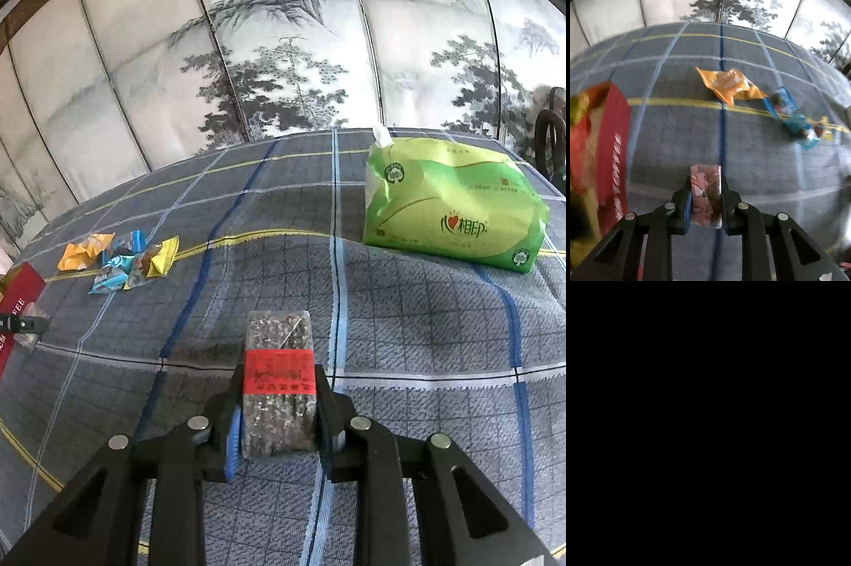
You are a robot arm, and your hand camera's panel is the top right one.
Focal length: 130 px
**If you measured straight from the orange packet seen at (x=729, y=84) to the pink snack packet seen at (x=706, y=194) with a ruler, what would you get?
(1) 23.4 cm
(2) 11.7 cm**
(2) 11.7 cm

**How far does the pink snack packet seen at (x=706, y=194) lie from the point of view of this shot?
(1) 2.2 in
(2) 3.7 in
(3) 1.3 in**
(2) 3.7 in

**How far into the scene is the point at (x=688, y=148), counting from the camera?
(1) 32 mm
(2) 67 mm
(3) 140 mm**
(3) 140 mm

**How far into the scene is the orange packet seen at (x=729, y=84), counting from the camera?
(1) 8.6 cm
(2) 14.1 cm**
(2) 14.1 cm

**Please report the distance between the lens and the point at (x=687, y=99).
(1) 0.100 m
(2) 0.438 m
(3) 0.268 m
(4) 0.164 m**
(4) 0.164 m

